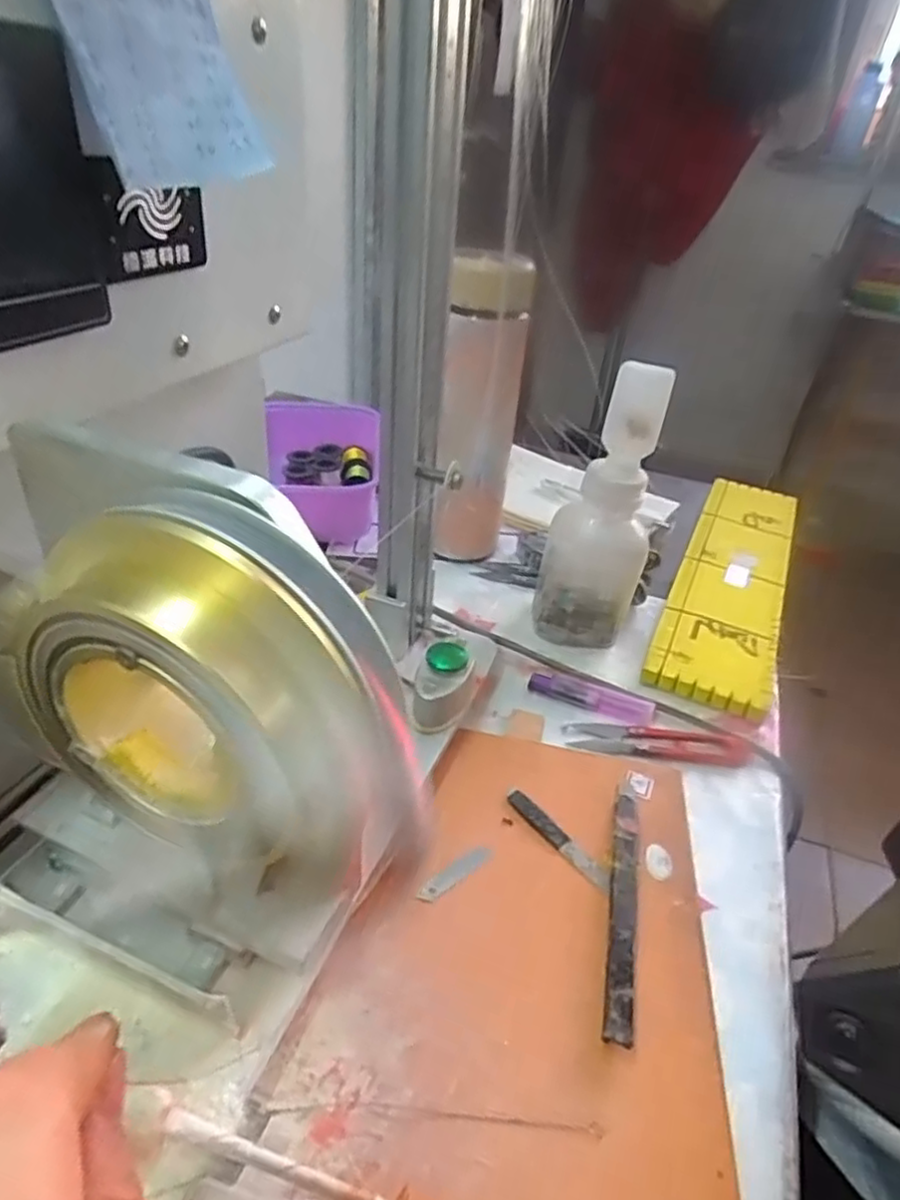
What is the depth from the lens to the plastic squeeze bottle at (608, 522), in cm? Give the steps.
Edge pixels: (638, 361), (572, 647)
Real span parallel to the image plane: about 19.0 cm
Span in pixels = sqrt((638 - 572)^2 + (647 - 361)^2) = 294 px
Focal length: about 690 px
Depth = focal length * real span / span in pixels = 690 * 19.0 / 294 = 44.6 cm
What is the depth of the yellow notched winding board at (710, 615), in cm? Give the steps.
Edge pixels: (772, 491), (701, 704)
Real span parallel to the image plane: about 18.3 cm
Span in pixels = sqrt((772 - 701)^2 + (704 - 491)^2) = 225 px
Depth = focal length * real span / span in pixels = 690 * 18.3 / 225 = 56.1 cm
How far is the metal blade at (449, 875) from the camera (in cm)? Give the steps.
Edge pixels: (419, 900), (487, 848)
Real span parallel to the image plane: about 4.1 cm
Span in pixels = sqrt((487 - 419)^2 + (900 - 848)^2) = 86 px
Depth = focal length * real span / span in pixels = 690 * 4.1 / 86 = 32.9 cm
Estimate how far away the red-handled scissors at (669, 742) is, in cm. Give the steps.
Edge pixels: (565, 733), (753, 755)
Real span parallel to the image plane: about 11.4 cm
Span in pixels = sqrt((753 - 565)^2 + (755 - 733)^2) = 189 px
Depth = focal length * real span / span in pixels = 690 * 11.4 / 189 = 41.6 cm
